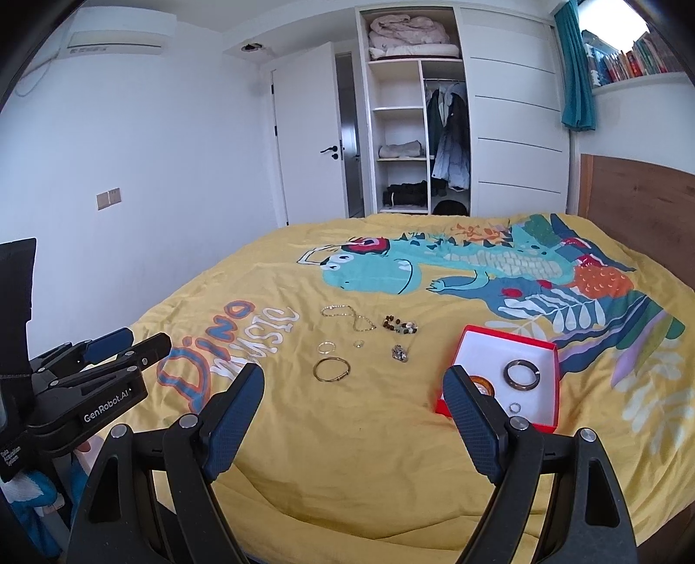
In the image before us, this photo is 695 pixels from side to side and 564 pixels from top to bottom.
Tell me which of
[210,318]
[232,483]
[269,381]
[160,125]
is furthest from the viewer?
[160,125]

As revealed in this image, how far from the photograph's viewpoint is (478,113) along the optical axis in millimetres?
1263

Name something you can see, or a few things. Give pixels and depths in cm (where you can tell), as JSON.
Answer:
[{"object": "dark bangle", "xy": [521, 375]}, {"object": "bead bracelet", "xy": [399, 325]}, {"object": "red box", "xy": [503, 335], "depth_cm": 47.8}, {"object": "small ring", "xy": [514, 407]}, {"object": "gold bangle", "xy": [332, 368]}, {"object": "gold chain", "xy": [347, 310]}]

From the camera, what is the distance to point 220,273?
38.78 inches

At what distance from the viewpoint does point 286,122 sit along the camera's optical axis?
81.33 inches

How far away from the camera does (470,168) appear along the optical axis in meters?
1.47

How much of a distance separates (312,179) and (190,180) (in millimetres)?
1050

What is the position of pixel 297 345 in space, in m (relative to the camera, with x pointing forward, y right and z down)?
(0.569, -0.121, 0.106)

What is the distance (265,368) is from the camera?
1.638 feet

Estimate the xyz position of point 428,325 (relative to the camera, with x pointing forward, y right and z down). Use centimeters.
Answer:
(58.7, 17.0, 6.6)

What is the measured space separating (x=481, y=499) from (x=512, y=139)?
6.054 ft

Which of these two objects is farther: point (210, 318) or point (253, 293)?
point (253, 293)

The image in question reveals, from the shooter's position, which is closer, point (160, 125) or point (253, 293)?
point (253, 293)

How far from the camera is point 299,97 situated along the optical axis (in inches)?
72.96

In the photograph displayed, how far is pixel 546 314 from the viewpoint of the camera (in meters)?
0.54

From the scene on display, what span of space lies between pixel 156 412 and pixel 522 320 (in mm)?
820

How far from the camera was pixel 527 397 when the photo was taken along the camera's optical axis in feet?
1.22

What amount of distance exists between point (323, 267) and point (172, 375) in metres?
0.60
